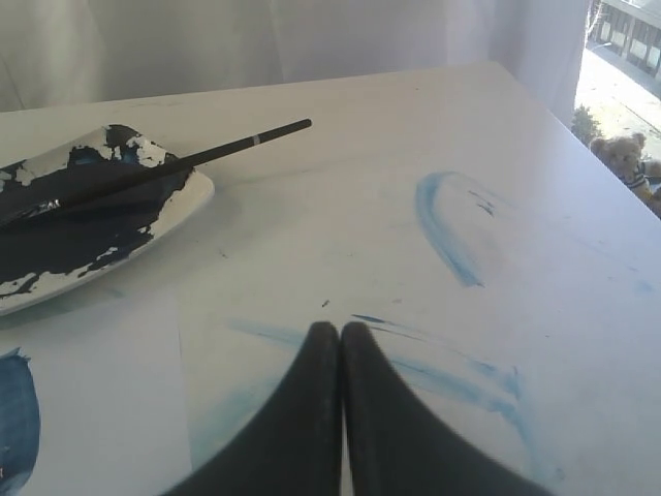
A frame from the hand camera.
Pick the nearer of point (252, 118) and point (119, 404). Answer: point (119, 404)
Pick the nearer of point (235, 408) and point (617, 228). Answer: point (235, 408)
Pick the nearer of point (428, 182) and point (341, 253). Answer: point (341, 253)
How far from the camera would you say point (648, 399) is? Answer: about 27.3 cm
Distance between point (119, 404) and point (617, 228) please Answer: about 36.6 cm
Estimate, in the real 3D scene, the distance from point (341, 253) to point (648, 399). Answer: about 21.4 cm
